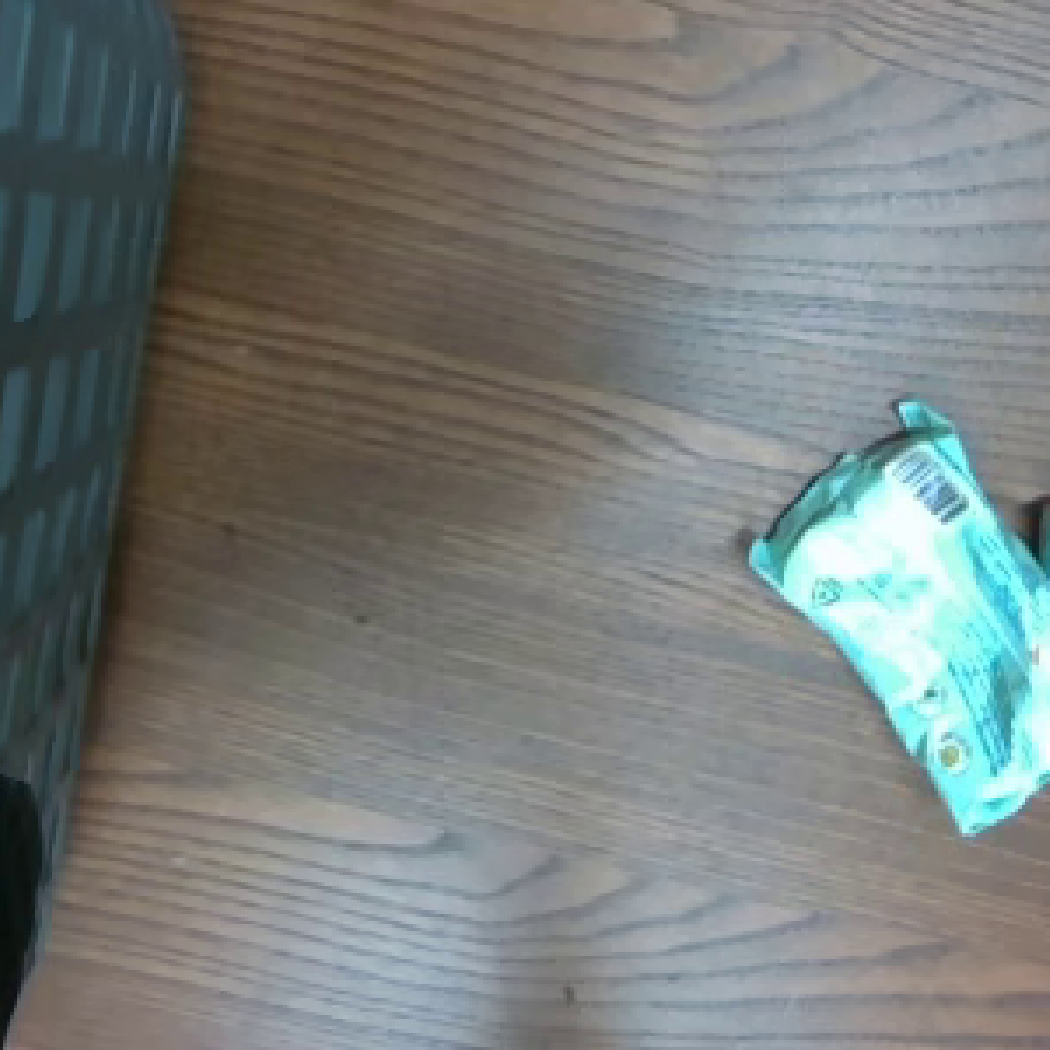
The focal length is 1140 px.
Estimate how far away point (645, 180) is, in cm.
36.5
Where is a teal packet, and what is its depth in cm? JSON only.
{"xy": [894, 558], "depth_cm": 35.8}
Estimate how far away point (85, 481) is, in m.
0.314
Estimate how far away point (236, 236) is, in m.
0.368
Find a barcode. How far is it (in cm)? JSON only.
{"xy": [918, 474], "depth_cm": 35.6}
